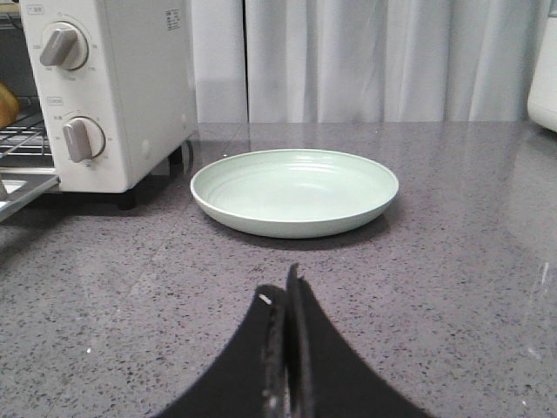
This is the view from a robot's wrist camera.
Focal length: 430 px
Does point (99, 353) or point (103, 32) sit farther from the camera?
Point (103, 32).
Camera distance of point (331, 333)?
0.086 meters.
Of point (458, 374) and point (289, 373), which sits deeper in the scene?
Point (458, 374).
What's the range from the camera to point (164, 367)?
0.229 meters.
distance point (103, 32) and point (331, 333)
0.331 meters.
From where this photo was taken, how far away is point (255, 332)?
0.087 meters.
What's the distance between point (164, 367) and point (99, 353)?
0.040 meters.
